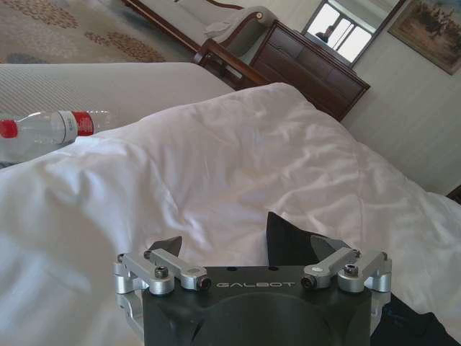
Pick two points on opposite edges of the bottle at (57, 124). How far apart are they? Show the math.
Physical size ~ 6.1 cm
Opposite edges: (57, 112), (57, 143)
Size in pixels = 143 - 112 = 31 px
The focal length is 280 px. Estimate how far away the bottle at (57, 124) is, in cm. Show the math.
Distance = focal length * physical size / size in pixels = 280 * 6.1 / 31 = 55.1 cm
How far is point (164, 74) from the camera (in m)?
1.222
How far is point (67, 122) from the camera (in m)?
0.546
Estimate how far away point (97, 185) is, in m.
0.286
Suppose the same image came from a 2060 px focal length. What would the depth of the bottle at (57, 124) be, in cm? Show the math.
Distance = focal length * physical size / size in pixels = 2060 * 6.1 / 31 = 405.4 cm
